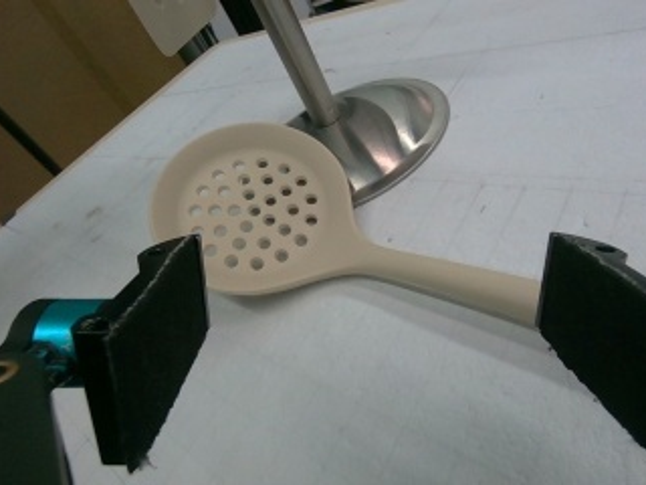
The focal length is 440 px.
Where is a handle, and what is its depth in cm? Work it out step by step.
Position in the image: (491, 292)
Endpoints: (443, 298), (454, 263)
Apparent size = sqrt((454 - 443)^2 + (298 - 263)^2) = 37 px
True size: about 1.4 cm
Depth = focal length * true size / apparent size = 440 * 1.4 / 37 = 16.6 cm
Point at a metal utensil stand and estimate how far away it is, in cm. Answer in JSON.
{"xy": [378, 124], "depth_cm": 26.1}
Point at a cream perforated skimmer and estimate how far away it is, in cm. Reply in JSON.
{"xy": [253, 190], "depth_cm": 23.5}
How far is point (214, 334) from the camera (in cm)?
21.4
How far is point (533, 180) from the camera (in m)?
0.194
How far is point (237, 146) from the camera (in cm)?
24.4
